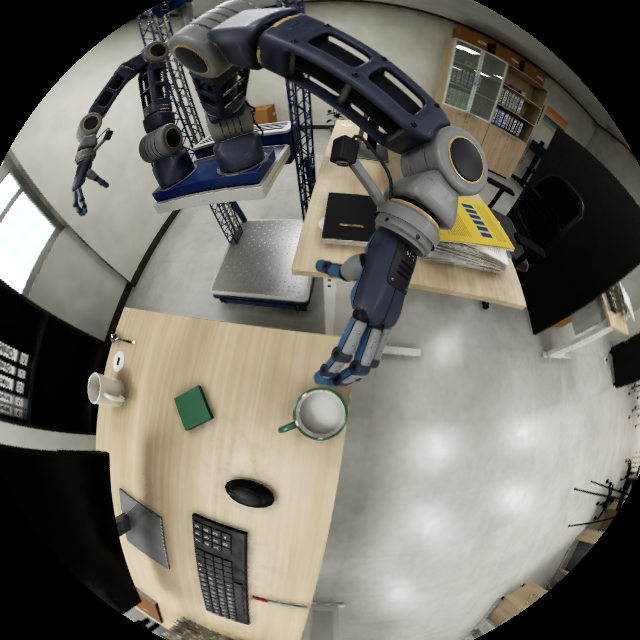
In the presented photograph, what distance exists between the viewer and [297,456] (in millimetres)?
341

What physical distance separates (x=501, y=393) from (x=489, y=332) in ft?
1.400

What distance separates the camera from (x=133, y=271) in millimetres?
1361

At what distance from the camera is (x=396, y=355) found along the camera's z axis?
1127 millimetres

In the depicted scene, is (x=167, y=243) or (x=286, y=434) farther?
(x=167, y=243)

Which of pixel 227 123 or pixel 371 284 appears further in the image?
pixel 227 123

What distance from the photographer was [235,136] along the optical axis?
0.392m

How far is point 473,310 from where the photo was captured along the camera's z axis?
1212 millimetres

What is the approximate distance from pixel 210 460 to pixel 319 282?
114.2 cm

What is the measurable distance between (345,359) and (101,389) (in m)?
0.574

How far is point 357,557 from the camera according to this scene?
2.147 feet

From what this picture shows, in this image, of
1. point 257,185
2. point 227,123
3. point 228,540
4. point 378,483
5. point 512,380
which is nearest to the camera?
point 228,540

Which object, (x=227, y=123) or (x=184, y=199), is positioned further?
(x=184, y=199)

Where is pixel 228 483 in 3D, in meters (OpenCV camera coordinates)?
(-0.177, 0.316, 0.301)

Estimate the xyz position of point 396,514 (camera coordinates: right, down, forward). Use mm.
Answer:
(417, 1059, 768)

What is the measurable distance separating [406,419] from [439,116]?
118.5 centimetres

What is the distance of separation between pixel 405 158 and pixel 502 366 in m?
1.522

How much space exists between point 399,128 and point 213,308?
1393mm

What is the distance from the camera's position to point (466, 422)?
3.095 feet

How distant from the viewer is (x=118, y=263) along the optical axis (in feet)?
3.842

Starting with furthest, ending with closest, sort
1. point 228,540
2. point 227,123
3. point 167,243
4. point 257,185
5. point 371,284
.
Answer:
point 167,243 → point 257,185 → point 227,123 → point 228,540 → point 371,284

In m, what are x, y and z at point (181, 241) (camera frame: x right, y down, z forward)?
(-1.259, -0.714, 1.571)

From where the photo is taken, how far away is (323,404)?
0.329 metres
